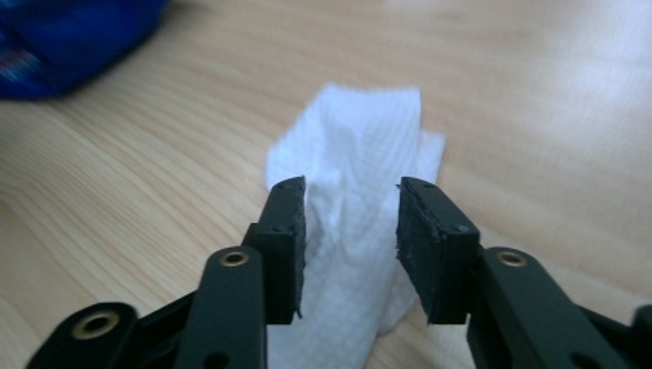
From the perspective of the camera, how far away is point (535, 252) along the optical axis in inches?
4.48

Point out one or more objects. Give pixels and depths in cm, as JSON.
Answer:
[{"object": "wipe", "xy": [362, 145], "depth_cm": 14.3}]

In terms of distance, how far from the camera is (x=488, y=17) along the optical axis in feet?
0.59

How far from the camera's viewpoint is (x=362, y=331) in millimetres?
108

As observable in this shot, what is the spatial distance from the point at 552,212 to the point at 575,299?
3.0cm

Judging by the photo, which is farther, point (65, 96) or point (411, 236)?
point (65, 96)

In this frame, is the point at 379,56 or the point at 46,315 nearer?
the point at 46,315

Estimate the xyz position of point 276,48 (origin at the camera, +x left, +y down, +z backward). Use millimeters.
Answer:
(28, -77, -189)

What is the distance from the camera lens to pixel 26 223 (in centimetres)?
14.6

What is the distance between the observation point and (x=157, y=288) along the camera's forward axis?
12.4 centimetres

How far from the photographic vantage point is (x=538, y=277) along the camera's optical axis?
0.06m

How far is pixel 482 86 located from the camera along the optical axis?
156 mm

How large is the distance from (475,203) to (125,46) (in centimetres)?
20.6

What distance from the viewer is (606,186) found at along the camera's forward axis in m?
0.12

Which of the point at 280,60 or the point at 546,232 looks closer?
the point at 546,232

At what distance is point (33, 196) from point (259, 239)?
0.15 metres

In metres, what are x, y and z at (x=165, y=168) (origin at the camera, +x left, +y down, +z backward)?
(0.073, -0.007, -0.153)

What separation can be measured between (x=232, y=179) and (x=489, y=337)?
0.11 metres
